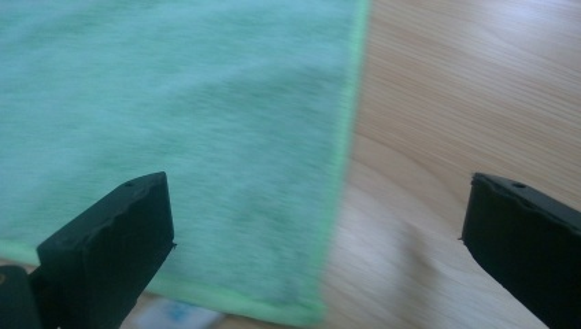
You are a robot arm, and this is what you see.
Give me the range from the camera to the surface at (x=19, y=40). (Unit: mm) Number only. 180
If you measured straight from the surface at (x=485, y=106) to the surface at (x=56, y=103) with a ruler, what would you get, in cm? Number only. 21.8
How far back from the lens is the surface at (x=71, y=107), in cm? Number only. 15.4
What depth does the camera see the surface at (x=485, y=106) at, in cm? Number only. 14.2
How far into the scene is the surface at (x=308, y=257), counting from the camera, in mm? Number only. 115
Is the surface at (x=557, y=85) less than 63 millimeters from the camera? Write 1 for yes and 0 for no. 0
